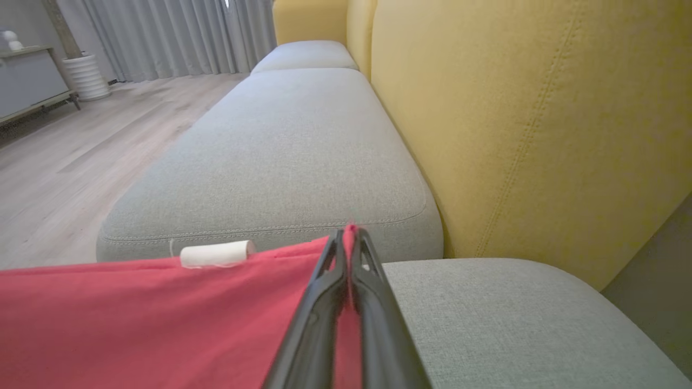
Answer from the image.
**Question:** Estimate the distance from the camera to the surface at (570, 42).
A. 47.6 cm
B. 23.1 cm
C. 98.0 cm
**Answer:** B

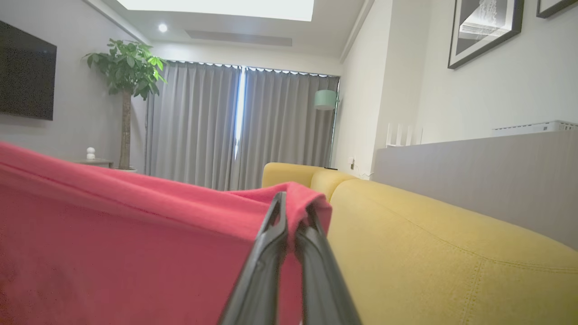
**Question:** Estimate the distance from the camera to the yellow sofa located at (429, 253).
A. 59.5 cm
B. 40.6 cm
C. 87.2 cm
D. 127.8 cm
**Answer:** B

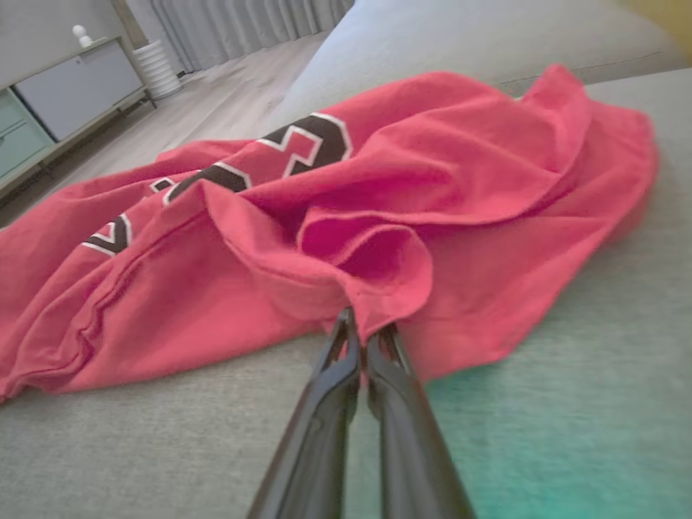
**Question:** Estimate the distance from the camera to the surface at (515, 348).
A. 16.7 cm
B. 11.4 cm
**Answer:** B

